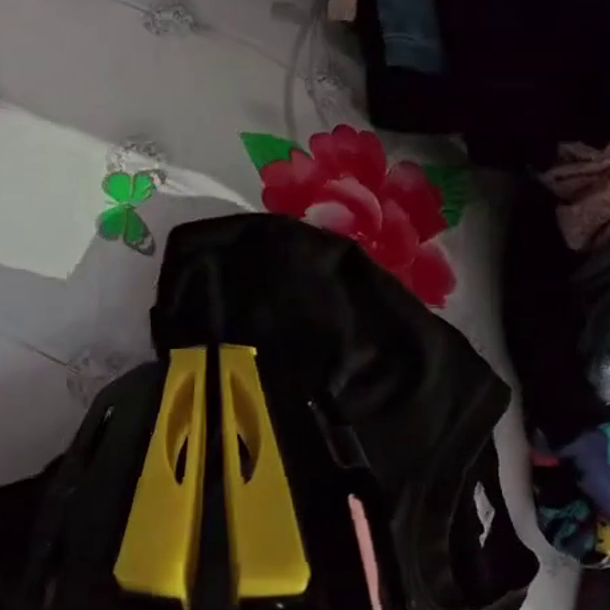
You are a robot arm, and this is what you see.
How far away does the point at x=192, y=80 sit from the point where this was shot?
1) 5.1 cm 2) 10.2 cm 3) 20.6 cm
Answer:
3
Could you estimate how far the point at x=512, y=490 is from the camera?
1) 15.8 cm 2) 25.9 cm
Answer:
2
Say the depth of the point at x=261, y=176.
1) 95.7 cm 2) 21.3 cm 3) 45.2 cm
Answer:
2
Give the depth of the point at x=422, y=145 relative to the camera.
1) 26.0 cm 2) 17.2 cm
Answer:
1
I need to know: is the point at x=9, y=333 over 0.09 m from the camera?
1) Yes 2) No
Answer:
1
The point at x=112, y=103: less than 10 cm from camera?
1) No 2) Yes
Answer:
1
